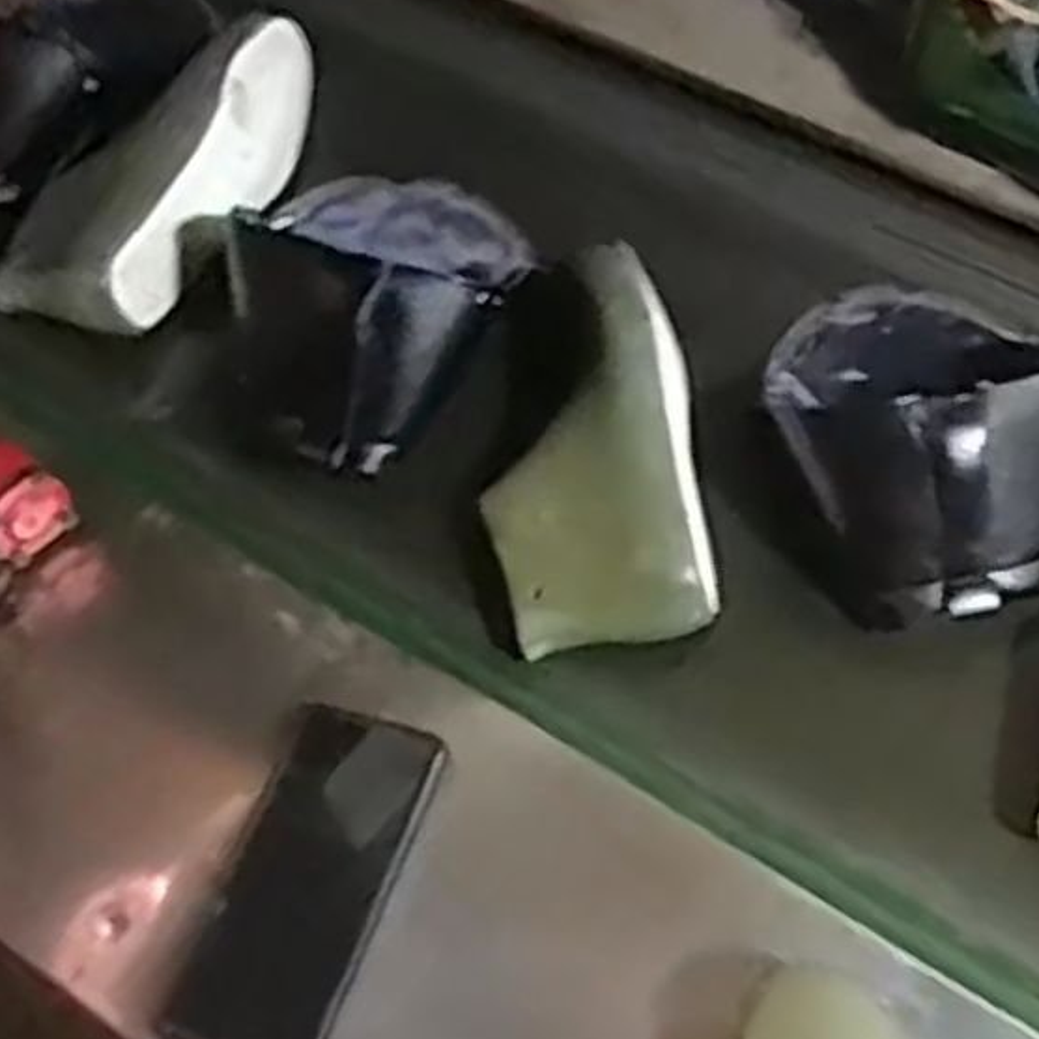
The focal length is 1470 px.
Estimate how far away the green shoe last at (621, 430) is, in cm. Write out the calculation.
Edges: (584, 251), (642, 646)
Physical size ~ 22.6 cm
Size in the image = sqrt((642 - 584)**2 + (646 - 251)**2) = 399 px
Distance = focal length * physical size / size in the image = 1470 * 22.6 / 399 = 83.3 cm
